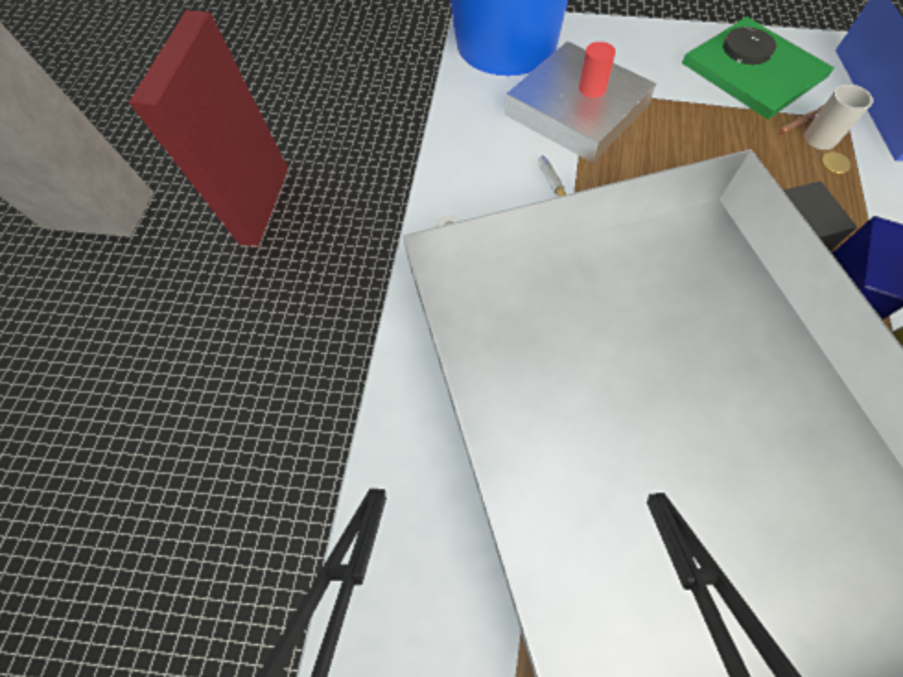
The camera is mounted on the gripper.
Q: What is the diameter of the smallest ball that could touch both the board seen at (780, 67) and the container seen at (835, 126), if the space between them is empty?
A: 31 millimetres.
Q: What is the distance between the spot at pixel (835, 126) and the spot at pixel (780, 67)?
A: 101 millimetres.
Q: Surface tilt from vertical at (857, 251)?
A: 0°.
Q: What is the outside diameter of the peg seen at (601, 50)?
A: 25 millimetres.
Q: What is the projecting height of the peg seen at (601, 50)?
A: 31 millimetres.
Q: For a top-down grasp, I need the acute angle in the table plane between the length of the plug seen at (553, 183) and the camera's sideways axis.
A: 72°.
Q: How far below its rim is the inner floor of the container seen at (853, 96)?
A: 36 millimetres.
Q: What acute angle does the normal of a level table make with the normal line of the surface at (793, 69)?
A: 0°.
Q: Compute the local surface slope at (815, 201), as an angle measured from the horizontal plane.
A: 0°.
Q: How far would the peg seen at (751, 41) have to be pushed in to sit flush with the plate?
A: 7 millimetres.
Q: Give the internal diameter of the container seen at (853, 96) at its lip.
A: 28 millimetres.
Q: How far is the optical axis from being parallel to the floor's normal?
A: 29°.
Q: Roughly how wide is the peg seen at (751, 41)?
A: 49 millimetres.
